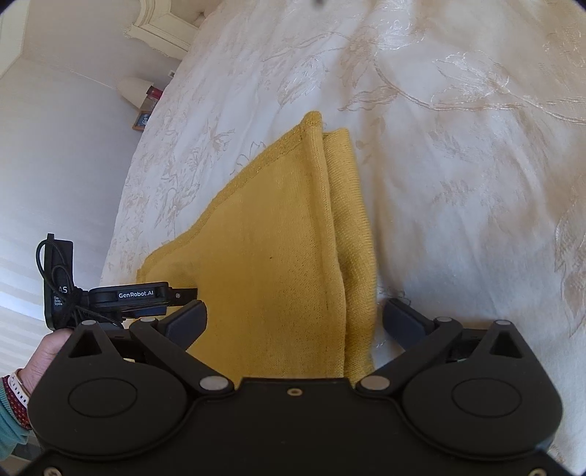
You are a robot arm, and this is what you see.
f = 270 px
distance the garment near column 271, row 256 and the bedspread near column 457, row 164
[A] 11.9 cm
[B] 7.0 cm
[C] 34.1 cm
[D] 20.1 cm
Answer:
A
Quick one: depth of the lamp near column 132, row 89?
[A] 59.7 cm
[B] 138.8 cm
[C] 39.2 cm
[D] 91.0 cm
Answer:
B
Check whether the surface at column 518, row 200 lies at a greater depth than the bedspread near column 457, row 164.
[A] No
[B] Yes
Answer:
A
The surface at column 434, row 307 and the garment near column 271, row 256: which is further from the camera?
[A] the garment near column 271, row 256
[B] the surface at column 434, row 307
Answer:
A
Quick one: the surface at column 256, row 58 or the surface at column 382, row 289, which is farther out from the camera?
[A] the surface at column 256, row 58
[B] the surface at column 382, row 289
Answer:
A
How far does the surface at column 331, row 8 sit from the lamp near column 132, row 89?
[A] 341.3 cm
[B] 180.3 cm
Answer:
B
How far from the camera would you say the surface at column 352, row 286 is?
[A] 21.2 cm
[B] 7.8 cm
[C] 12.9 cm
Answer:
C
